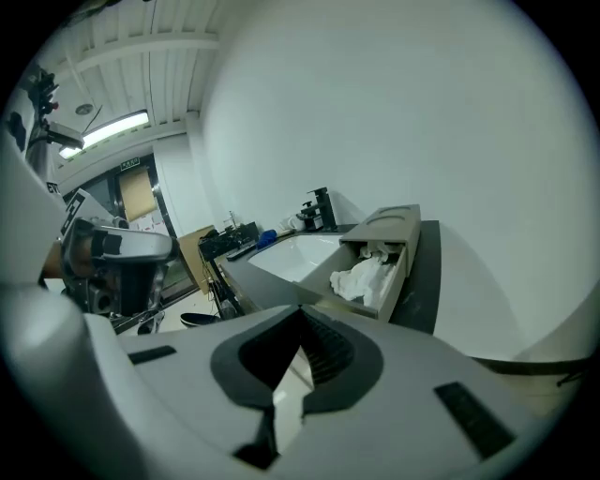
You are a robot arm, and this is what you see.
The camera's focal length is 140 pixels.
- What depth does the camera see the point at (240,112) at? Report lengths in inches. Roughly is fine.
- Approximately 31 in
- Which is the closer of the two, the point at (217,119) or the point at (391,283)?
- The point at (391,283)
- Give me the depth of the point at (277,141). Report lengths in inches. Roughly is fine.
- Approximately 27 in
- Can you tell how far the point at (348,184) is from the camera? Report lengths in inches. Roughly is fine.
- Approximately 20 in
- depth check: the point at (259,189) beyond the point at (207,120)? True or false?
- False
